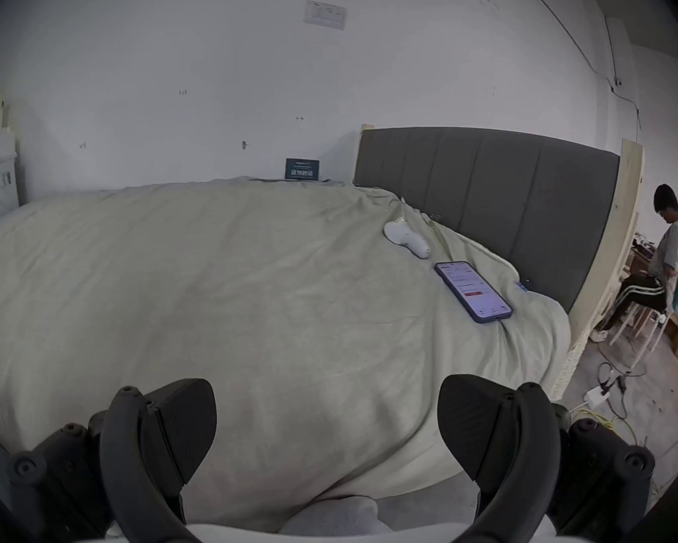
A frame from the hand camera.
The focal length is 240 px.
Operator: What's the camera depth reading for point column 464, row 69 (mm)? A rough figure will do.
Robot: 1111
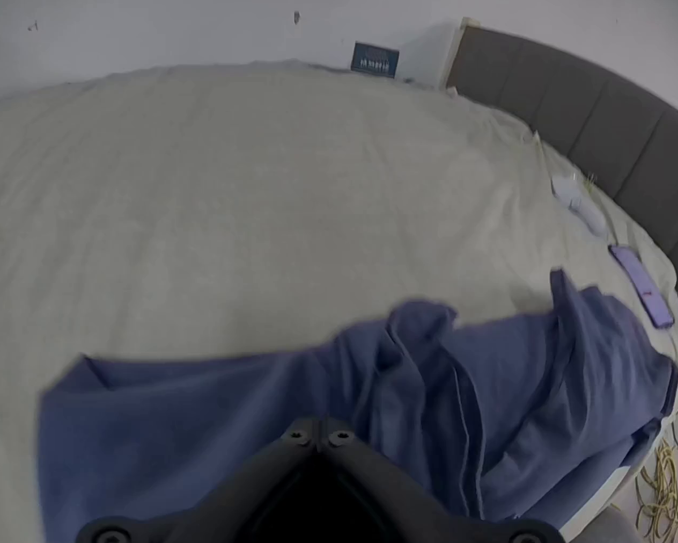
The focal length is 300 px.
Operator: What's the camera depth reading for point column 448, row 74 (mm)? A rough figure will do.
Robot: 963
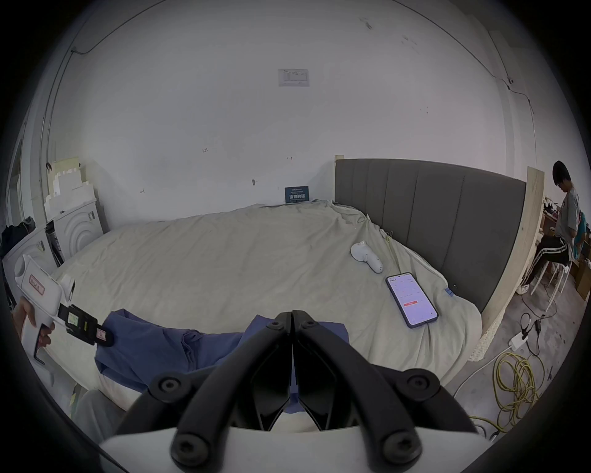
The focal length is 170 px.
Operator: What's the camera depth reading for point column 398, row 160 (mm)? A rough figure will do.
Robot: 501
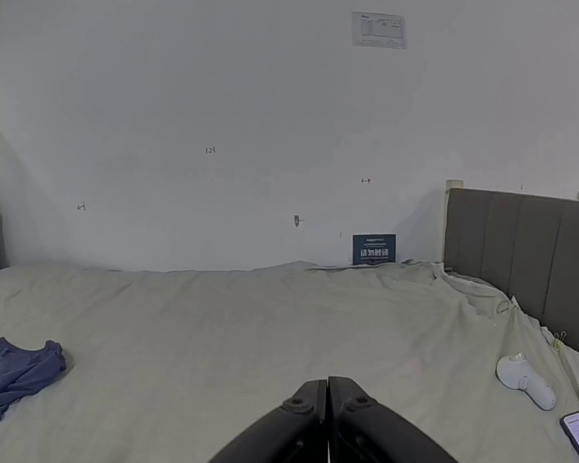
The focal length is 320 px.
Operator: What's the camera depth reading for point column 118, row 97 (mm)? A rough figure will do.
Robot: 1220
